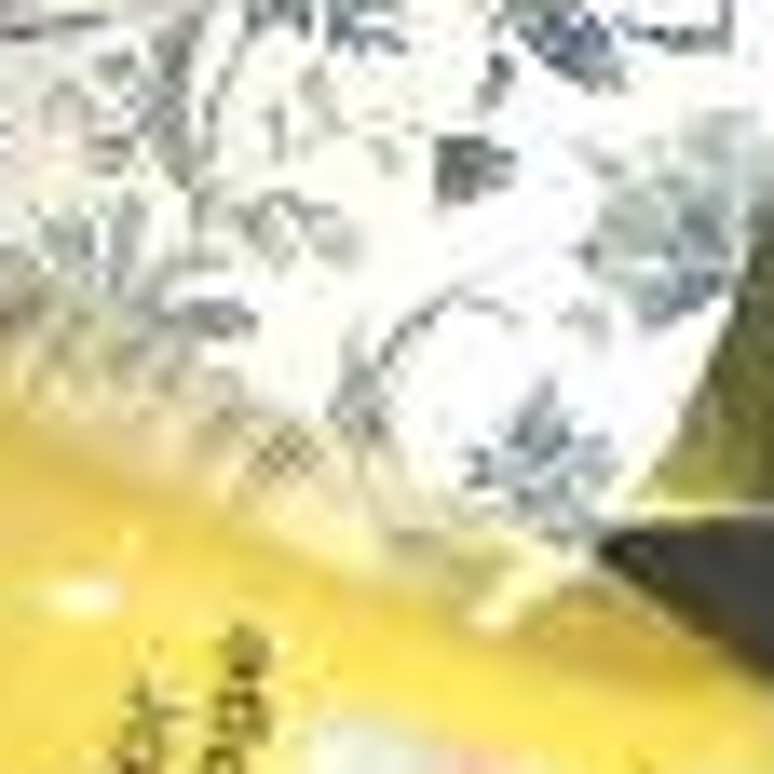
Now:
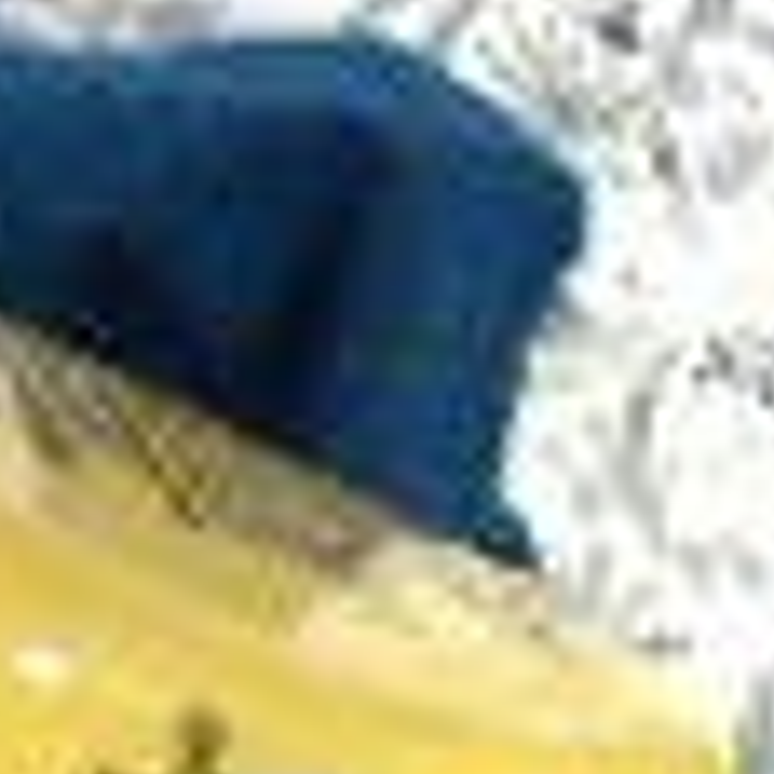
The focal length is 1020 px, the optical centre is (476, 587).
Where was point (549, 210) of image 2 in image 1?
out of view
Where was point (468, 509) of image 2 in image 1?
out of view
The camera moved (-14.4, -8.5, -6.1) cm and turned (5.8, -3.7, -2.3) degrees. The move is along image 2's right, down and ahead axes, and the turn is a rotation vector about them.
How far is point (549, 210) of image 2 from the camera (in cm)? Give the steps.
Match in image 1: out of view, so can't triangulate
Depth: about 30.2 cm
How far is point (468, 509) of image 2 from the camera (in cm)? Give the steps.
Match in image 1: out of view, so can't triangulate
Depth: about 29.3 cm
